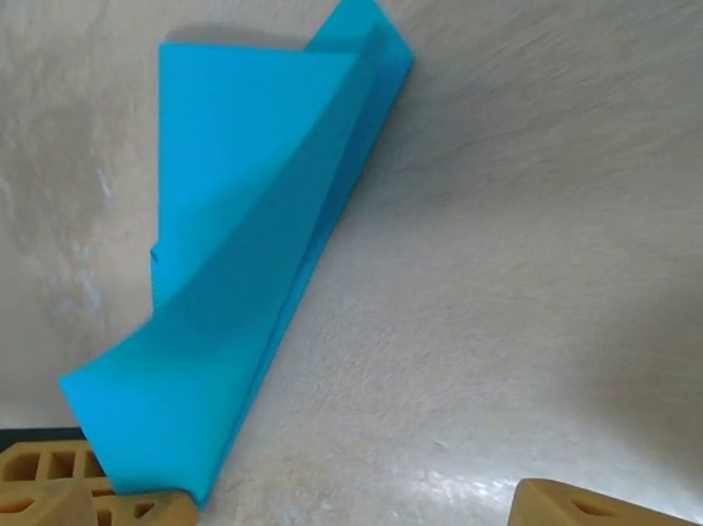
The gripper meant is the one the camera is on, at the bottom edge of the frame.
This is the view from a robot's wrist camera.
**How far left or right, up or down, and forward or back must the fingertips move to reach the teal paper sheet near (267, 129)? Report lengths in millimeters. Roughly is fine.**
left: 9mm, up: 47mm, forward: 71mm

